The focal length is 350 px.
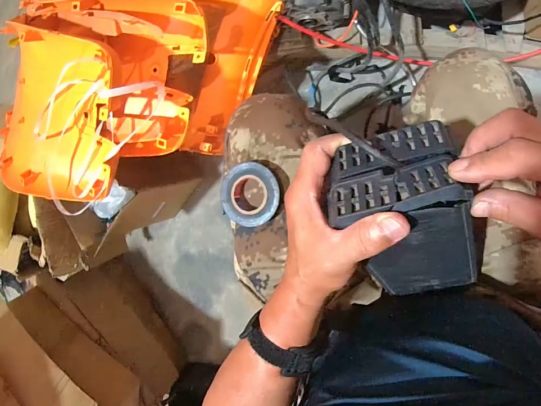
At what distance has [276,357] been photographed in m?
0.29

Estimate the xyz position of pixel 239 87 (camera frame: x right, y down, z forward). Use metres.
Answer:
(-0.074, -0.229, 0.669)

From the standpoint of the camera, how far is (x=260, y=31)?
606 mm

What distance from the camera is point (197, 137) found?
69.7cm

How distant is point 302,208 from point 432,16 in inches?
24.25

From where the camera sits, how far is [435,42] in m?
0.63

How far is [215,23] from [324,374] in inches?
23.70

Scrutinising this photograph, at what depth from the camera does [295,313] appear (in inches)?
11.14

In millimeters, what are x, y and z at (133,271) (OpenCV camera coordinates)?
(-466, 203, 1069)

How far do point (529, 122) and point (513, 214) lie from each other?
2.53 inches

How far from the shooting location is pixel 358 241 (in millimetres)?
217

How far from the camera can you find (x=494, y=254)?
32.5 cm

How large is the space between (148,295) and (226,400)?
856 millimetres

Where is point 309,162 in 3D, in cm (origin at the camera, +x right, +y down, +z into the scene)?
(2.9, -3.1, 26.4)

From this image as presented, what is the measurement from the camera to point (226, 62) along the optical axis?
636 mm

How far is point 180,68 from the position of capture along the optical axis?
58.1 centimetres
